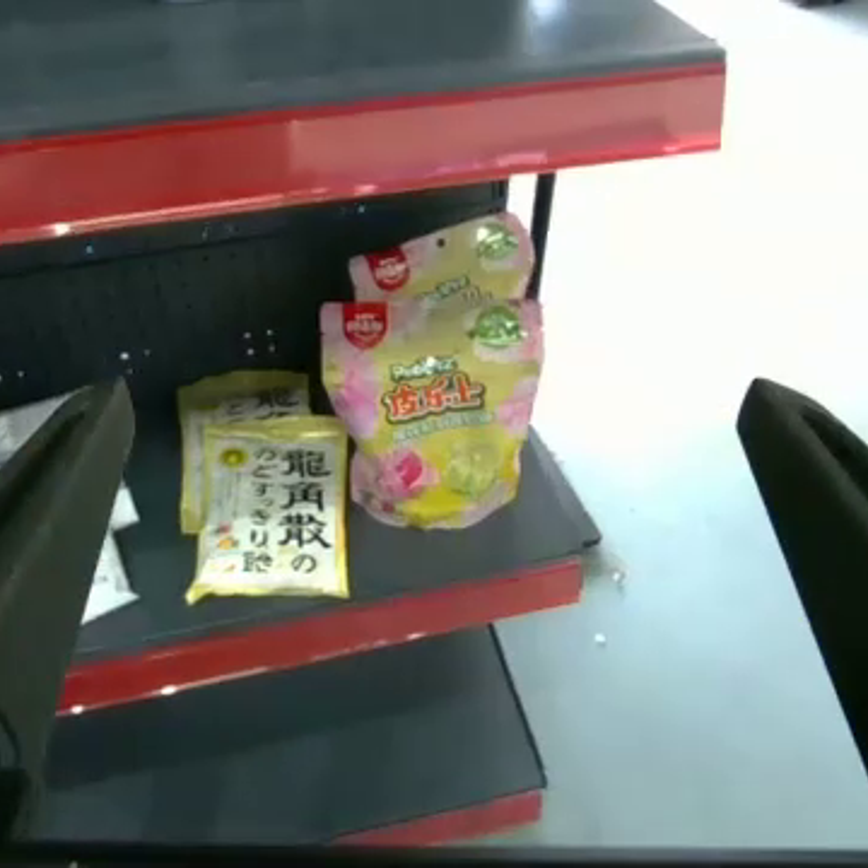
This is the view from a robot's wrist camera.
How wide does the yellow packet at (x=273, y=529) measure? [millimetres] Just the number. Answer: 119
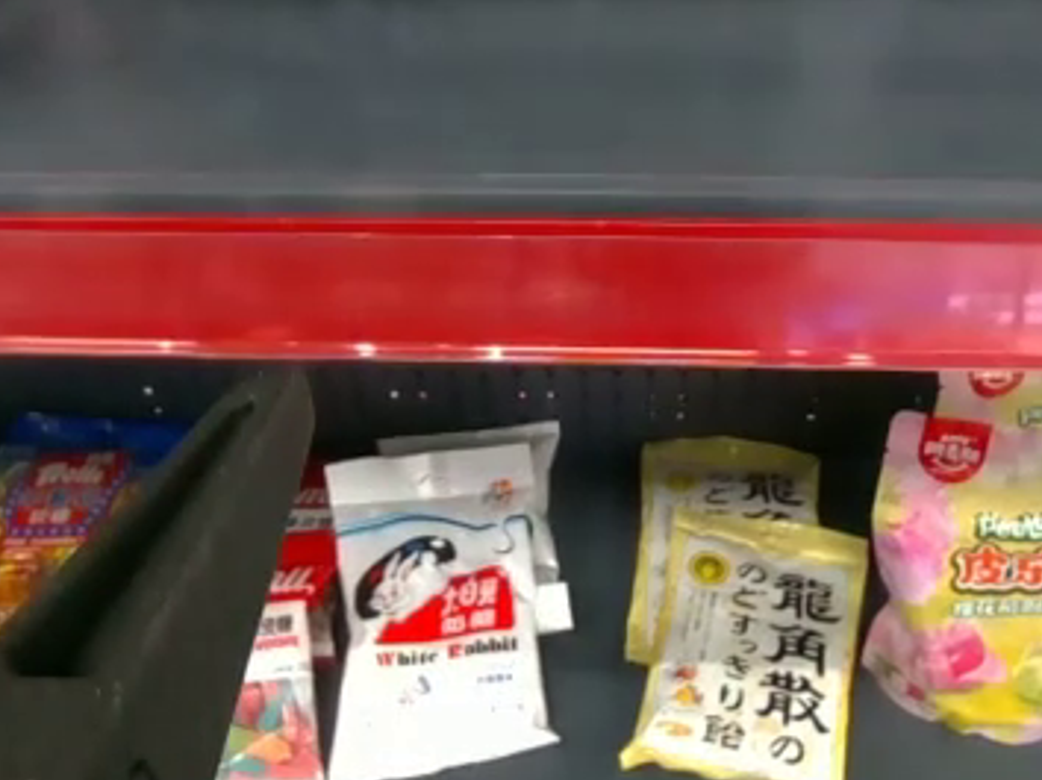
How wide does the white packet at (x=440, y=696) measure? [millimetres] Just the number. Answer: 117
